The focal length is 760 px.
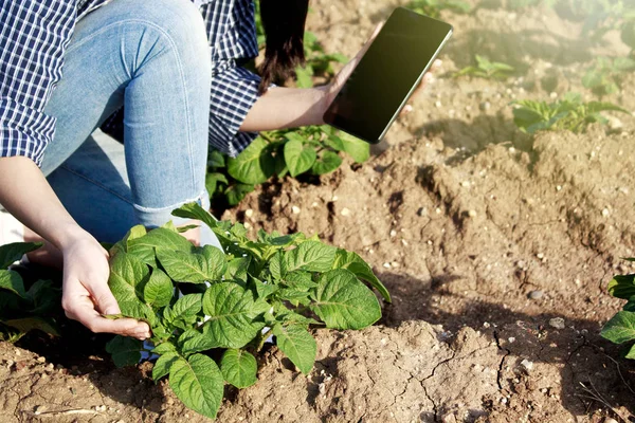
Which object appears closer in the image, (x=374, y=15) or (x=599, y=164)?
(x=599, y=164)

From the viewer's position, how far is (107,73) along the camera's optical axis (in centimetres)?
198

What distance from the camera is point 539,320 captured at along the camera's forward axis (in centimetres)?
216

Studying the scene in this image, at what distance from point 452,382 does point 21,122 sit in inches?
47.3

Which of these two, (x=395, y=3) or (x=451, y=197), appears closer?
(x=451, y=197)

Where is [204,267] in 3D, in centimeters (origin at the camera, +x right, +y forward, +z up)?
(-26, 175, -13)

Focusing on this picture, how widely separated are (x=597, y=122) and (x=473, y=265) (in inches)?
28.6

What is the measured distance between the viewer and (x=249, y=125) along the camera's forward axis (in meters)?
2.45

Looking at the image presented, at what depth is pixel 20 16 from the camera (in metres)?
1.79

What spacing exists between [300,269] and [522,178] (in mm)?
1135

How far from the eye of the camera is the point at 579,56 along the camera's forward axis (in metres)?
3.36

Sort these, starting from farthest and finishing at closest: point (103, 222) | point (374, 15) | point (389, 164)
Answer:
1. point (374, 15)
2. point (389, 164)
3. point (103, 222)

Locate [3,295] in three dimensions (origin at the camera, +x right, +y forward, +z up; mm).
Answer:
(-784, 1905, -210)

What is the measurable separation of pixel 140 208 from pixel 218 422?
62cm

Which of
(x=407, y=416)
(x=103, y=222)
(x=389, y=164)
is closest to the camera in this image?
(x=407, y=416)

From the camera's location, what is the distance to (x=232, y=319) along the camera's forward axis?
170 centimetres

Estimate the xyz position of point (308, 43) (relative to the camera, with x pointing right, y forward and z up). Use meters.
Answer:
(-0.04, 3.22, 0.71)

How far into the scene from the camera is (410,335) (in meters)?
1.97

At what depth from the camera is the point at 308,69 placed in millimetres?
3146

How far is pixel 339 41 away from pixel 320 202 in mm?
1076

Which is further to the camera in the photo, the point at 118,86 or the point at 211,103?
the point at 211,103

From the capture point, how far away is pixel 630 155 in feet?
8.30

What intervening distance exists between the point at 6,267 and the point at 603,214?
1769 mm
